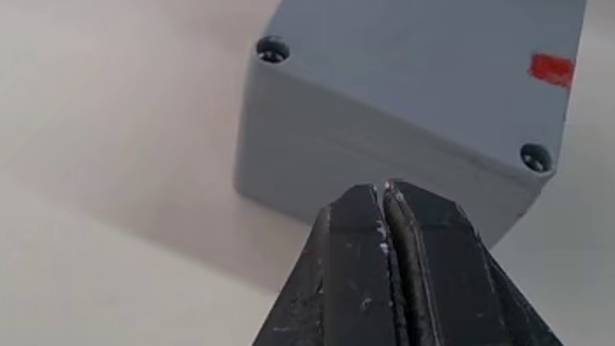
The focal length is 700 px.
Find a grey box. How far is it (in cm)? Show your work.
Position in the image: (414, 53)
Endpoints: (259, 39), (568, 94)
Apparent size = sqrt((568 - 259)^2 + (94 - 39)^2) = 314 px
Actual size ≈ 7.3 cm
Depth = focal length * actual size / apparent size = 700 * 7.3 / 314 = 16.3 cm
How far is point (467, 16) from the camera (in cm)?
17.0
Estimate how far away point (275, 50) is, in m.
0.15
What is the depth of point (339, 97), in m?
0.15
